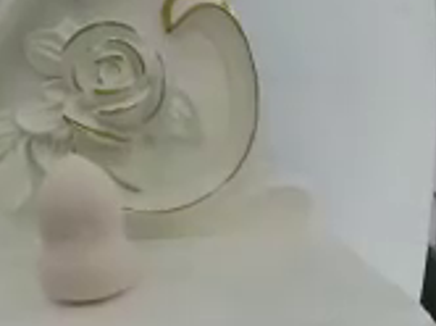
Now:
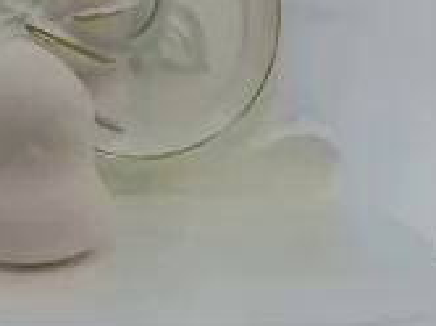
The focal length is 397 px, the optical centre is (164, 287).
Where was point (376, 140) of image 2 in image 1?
[349, 180]
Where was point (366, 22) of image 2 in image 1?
[335, 82]
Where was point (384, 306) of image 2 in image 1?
[311, 320]
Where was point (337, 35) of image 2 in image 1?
[310, 97]
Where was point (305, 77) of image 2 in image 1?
[285, 136]
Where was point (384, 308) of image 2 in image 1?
[311, 321]
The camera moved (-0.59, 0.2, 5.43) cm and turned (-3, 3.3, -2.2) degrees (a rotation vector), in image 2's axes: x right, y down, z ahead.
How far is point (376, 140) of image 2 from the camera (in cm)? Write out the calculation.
In image 1: (349, 180)
Lens distortion: too large to triangulate
Depth by eye ≈ 20.9 cm
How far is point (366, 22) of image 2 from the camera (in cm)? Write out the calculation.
In image 1: (335, 82)
Lens distortion: too large to triangulate
Depth by eye ≈ 18.6 cm
